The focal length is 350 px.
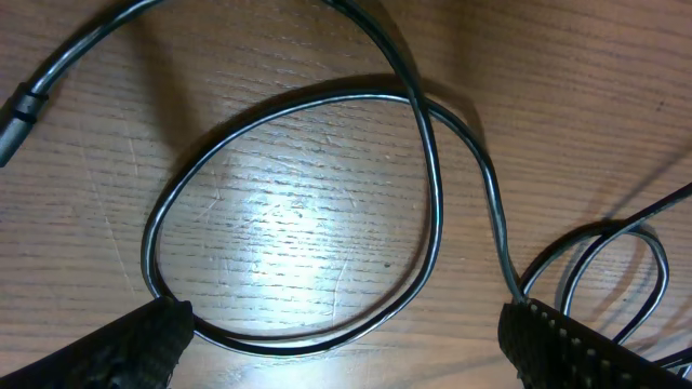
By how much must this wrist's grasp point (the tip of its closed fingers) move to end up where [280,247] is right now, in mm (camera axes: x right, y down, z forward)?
(-27, -12, 48)

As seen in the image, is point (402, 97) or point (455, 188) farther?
point (455, 188)

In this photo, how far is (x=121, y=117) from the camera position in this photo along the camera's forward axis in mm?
109

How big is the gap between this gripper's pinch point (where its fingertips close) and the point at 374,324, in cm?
8.1

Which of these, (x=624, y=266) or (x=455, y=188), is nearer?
(x=455, y=188)

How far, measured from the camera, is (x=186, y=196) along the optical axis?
126 millimetres

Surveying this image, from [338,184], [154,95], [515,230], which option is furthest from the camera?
[515,230]

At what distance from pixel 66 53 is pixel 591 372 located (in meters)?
0.15

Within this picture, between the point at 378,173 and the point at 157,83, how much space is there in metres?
0.08

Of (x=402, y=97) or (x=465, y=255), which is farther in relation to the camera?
(x=465, y=255)

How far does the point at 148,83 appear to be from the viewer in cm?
10.6

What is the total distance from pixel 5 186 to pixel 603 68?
0.21 metres

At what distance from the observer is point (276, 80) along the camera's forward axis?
0.11m

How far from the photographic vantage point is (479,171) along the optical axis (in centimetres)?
14.2

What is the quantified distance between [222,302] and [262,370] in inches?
2.01

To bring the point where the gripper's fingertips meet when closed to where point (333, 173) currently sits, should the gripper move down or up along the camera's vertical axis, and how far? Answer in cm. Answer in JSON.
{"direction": "up", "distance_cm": 4.2}

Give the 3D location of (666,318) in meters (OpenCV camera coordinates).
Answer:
(0.201, 0.078, 0.220)

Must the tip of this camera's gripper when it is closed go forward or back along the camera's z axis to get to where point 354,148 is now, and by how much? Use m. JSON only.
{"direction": "forward", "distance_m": 0.033}

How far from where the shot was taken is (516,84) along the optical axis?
0.416 feet

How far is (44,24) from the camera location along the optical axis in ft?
0.31

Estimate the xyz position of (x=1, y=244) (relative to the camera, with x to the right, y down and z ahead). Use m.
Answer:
(-0.122, 0.018, 0.123)

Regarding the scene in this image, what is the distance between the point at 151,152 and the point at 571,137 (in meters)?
0.16

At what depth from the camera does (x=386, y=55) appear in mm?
110

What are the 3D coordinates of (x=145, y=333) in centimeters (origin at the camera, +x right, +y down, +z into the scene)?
(-4.7, 3.2, 8.1)

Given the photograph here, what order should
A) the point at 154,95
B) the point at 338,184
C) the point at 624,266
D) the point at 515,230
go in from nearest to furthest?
the point at 154,95
the point at 338,184
the point at 515,230
the point at 624,266

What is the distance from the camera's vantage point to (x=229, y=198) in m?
0.13
